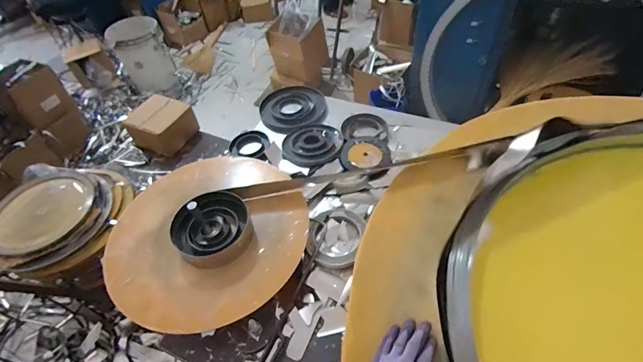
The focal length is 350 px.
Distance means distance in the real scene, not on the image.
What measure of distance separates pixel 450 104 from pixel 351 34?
103.8 centimetres

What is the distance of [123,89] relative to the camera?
2394 millimetres

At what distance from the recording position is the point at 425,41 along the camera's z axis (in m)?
1.63

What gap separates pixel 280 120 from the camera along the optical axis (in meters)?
1.01

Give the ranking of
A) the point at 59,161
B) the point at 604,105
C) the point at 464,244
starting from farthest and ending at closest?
the point at 59,161
the point at 604,105
the point at 464,244

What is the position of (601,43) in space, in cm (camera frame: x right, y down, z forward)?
(130.4, -64.1, 165.4)

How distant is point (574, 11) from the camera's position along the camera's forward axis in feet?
5.42

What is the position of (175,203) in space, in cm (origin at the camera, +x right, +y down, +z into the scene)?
(-29.6, 4.5, 70.9)

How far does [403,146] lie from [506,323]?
555 millimetres

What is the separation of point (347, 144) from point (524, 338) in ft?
2.24

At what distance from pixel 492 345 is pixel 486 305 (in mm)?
100

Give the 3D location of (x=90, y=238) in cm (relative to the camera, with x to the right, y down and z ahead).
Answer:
(-75.6, 18.9, 114.2)

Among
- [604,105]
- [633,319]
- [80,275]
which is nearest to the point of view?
[633,319]

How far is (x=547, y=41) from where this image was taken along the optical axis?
1.78 m

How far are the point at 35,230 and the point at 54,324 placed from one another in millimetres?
508

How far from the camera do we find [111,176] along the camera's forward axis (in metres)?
1.36

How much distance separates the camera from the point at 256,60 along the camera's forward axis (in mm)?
2571

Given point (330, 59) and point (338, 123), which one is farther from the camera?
point (330, 59)

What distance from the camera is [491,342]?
94.4cm

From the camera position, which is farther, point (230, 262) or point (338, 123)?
point (338, 123)

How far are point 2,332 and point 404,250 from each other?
1.68 m

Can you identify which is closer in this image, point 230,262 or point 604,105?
point 230,262

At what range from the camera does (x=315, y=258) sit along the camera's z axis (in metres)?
0.69
